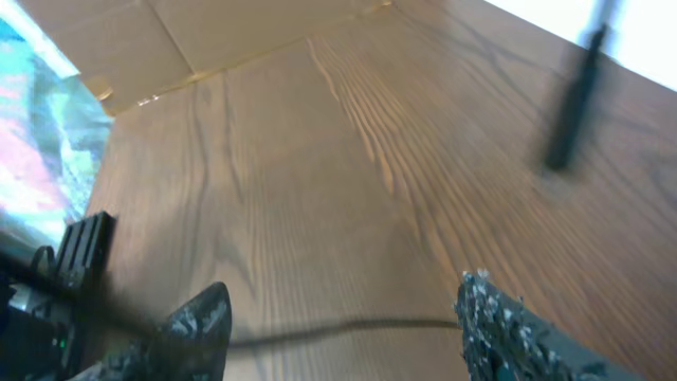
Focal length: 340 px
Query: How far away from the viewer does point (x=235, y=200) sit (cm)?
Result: 46.8 cm
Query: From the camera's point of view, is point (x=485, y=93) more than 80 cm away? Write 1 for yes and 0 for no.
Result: 0
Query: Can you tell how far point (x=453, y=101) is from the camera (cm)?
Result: 48.4 cm
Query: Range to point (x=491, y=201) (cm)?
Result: 36.1 cm
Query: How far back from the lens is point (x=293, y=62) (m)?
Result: 0.692 m
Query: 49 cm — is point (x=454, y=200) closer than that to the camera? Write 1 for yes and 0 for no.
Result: 1
